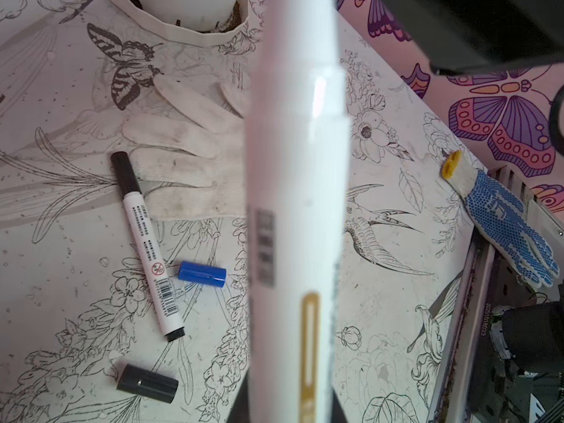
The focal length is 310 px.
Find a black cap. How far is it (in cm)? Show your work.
Location: (142, 382)
Edge pixels: (120, 375), (175, 393)
Size in the image = √((175 − 120)² + (393 − 375)²) = 58 px
Actual size ≈ 3.4 cm
Depth = focal length × actual size / size in the image = 310 × 3.4 / 58 = 18.2 cm
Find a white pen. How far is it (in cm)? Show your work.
Location: (170, 315)
Edge pixels: (116, 152), (176, 338)
Size in the image = √((176 − 116)² + (338 − 152)²) = 195 px
Actual size ≈ 13.7 cm
Depth = focal length × actual size / size in the image = 310 × 13.7 / 195 = 21.8 cm
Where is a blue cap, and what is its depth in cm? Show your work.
Location: (200, 274)
Edge pixels: (179, 270), (225, 279)
Size in the image = √((225 − 179)² + (279 − 270)²) = 47 px
Actual size ≈ 3.4 cm
Depth = focal length × actual size / size in the image = 310 × 3.4 / 47 = 22.4 cm
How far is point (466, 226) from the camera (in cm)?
42.2
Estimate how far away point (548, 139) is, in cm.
49.5
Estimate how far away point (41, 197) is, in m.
0.212
